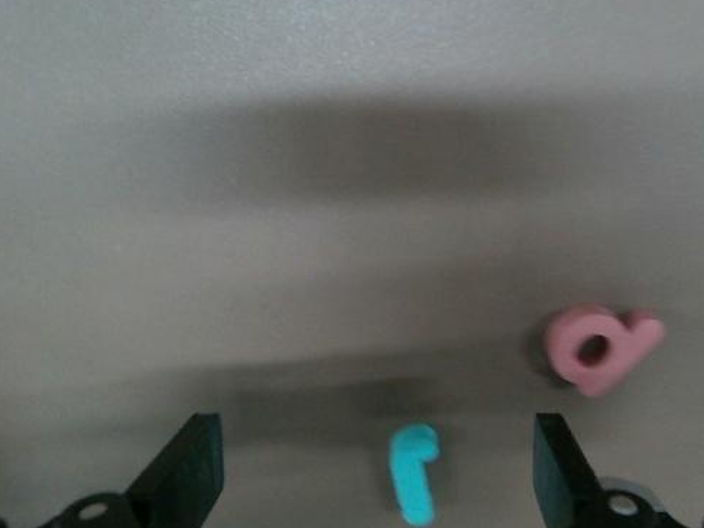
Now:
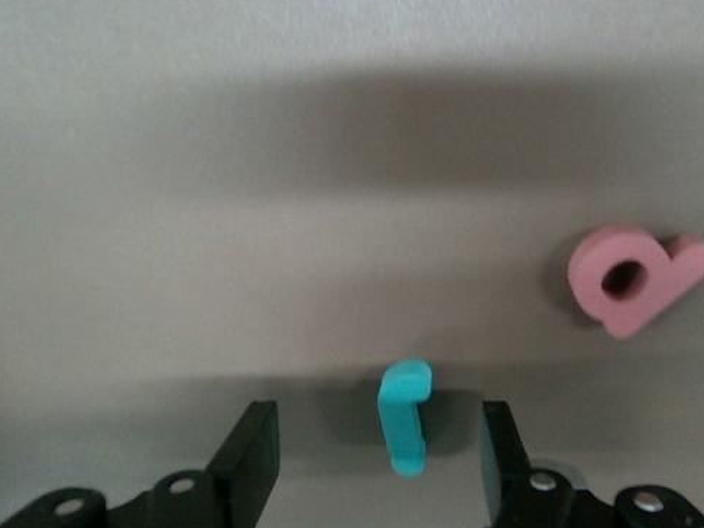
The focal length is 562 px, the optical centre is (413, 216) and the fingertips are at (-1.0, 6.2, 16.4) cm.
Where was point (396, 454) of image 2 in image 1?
[407, 506]
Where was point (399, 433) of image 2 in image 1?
[409, 486]
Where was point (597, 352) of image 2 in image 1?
[574, 408]
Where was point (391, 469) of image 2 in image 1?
[402, 518]
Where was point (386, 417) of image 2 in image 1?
[396, 470]
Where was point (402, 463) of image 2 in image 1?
[413, 514]
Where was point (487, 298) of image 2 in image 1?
[480, 367]
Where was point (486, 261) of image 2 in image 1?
[478, 337]
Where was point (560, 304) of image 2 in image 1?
[540, 369]
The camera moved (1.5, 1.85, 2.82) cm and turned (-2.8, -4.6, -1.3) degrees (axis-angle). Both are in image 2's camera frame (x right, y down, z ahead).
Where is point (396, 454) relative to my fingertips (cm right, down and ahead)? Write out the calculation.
Match in image 1: (407, 506)
Lens distortion: small
Corrected for the turn = (407, 506) rotated by (2.8, 4.6, 1.3) degrees = (446, 473)
Disparity in x = 446 - 396 = 50 px
Pixels from centre = 446 - 413 = 33 px
Depth = (focal length * move right - pixels from centre * move ahead) / disparity = (562 * 1.5 - 33 * 2.82) / 50 = (843 - 93.06) / 50 = 749.94 / 50 = 15.0 cm
Right of the camera = (x - centre x) * depth / focal length = (396 - 413) * 15.0 / 562 = -0.5 cm
Down from the camera = (y - centre y) * depth / focal length = (454 - 216) * 15.0 / 562 = 6.4 cm
From the fingertips = (right, down, depth) - fingertips = (-0.5, 6.4, 15.0) - (-1.0, 6.2, 16.4) = (0.5, 0.2, -1.4) cm
Is that point where the fingertips would close? yes
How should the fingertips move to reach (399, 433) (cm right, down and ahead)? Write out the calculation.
Match in image 1: (409, 486)
Lens distortion: small
Corrected for the turn = (409, 486) rotated by (2.8, 4.6, 1.3) degrees = (448, 454)
Disparity in x = 448 - 399 = 49 px
Pixels from centre = 448 - 413 = 35 px
Depth = (focal length * move right - pixels from centre * move ahead) / disparity = (562 * 1.5 - 35 * 2.82) / 49 = (843 - 98.7) / 49 = 744.3 / 49 = 15.2 cm
Right of the camera = (x - centre x) * depth / focal length = (399 - 413) * 15.2 / 562 = -0.4 cm
Down from the camera = (y - centre y) * depth / focal length = (433 - 216) * 15.2 / 562 = 5.9 cm
From the fingertips = (right, down, depth) - fingertips = (-0.4, 5.9, 15.2) - (-1.0, 6.2, 16.4) = (0.6, -0.3, -1.2) cm
Is that point where the fingertips would close? yes
